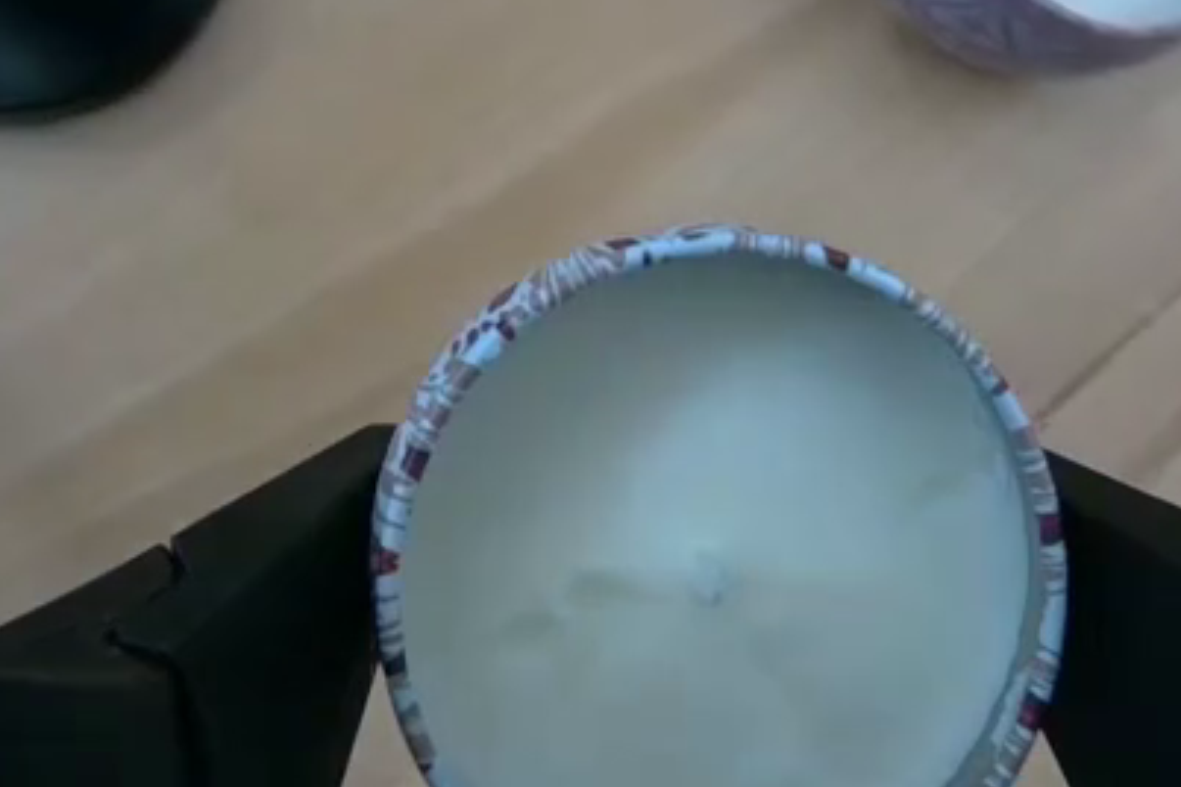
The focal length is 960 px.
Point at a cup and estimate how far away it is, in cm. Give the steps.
Pixel: (721, 527)
Opposite edges: (374, 524), (1059, 524)
Span in the image = 1059 - 374 = 685 px
Actual span ≈ 6.1 cm
Distance = focal length · actual span / span in the image = 960 · 6.1 / 685 = 8.5 cm
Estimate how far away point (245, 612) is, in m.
0.068
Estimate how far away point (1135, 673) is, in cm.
7.7
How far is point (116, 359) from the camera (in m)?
0.152
